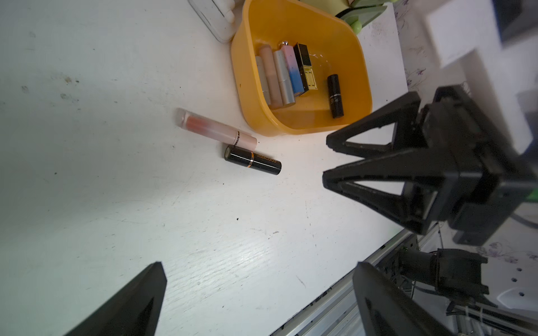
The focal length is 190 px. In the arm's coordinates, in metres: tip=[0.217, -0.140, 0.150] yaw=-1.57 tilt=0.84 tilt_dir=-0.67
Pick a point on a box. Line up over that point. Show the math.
Box: pixel (241, 86)
Going straight down, the gripper lands at: (194, 231)
Error right in the image ≈ 0.041 m
Error up in the image ≈ 0.162 m
Image right, in the arm's axes = (cos(yaw), sin(yaw)) = (cos(-1.57), sin(-1.57)) = (0.001, -1.000)
Image up, in the arm's axes = (-sin(yaw), cos(yaw)) = (1.000, 0.001)
Move = error right × image right + error up × image up = 0.041 × (0.001, -1.000) + 0.162 × (1.000, 0.001) = (0.162, -0.041) m
Target = tip + move = (0.217, -0.140) + (0.162, -0.041) = (0.379, -0.181) m
Distance to move = √(0.162² + (-0.041)²) = 0.167 m
Lined up before the move (within 0.02 m)? 0.167 ≥ 0.02, so no
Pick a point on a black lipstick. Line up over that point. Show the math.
Black lipstick: pixel (253, 160)
Going straight down, the gripper lands at: (194, 231)
Error right in the image ≈ 0.062 m
Error up in the image ≈ 0.078 m
Image right, in the arm's axes = (cos(yaw), sin(yaw)) = (cos(-1.57), sin(-1.57)) = (0.001, -1.000)
Image up, in the arm's axes = (-sin(yaw), cos(yaw)) = (1.000, 0.001)
Move = error right × image right + error up × image up = 0.062 × (0.001, -1.000) + 0.078 × (1.000, 0.001) = (0.078, -0.062) m
Target = tip + move = (0.217, -0.140) + (0.078, -0.062) = (0.295, -0.202) m
Distance to move = √(0.078² + (-0.062)²) = 0.100 m
Lined up before the move (within 0.02 m)? 0.100 ≥ 0.02, so no
